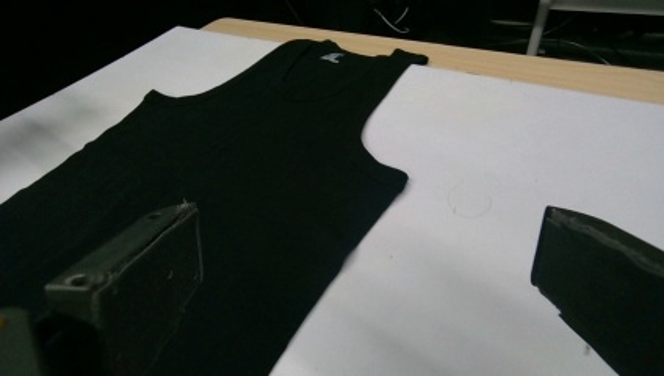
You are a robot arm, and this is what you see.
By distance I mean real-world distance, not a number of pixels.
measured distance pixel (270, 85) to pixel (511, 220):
31 centimeters
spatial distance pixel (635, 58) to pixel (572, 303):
180 centimeters
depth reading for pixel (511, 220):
24 centimeters
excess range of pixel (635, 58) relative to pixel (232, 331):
114 centimeters
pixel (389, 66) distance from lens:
40 centimeters
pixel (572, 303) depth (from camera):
8 centimeters
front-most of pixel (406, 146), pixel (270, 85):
pixel (406, 146)
